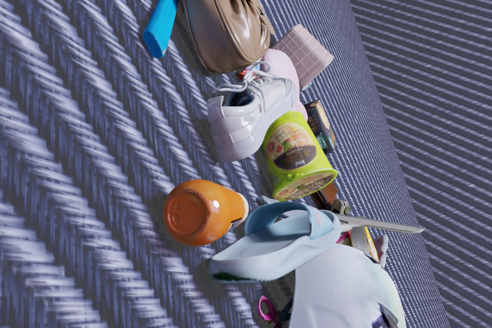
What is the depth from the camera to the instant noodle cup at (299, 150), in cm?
74.6
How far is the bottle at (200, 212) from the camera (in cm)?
50.1
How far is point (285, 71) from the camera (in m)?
0.87
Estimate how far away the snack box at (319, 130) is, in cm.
105.4
